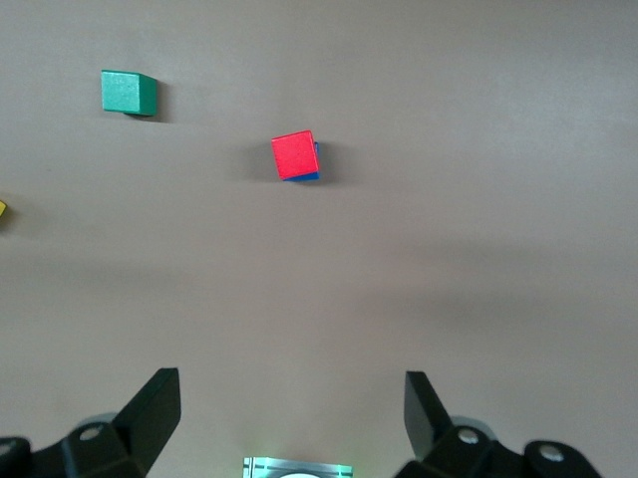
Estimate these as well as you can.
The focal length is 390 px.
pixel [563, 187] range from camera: 56.5 cm
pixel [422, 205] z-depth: 57.2 cm
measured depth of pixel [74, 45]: 52.0 cm
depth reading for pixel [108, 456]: 9.9 cm
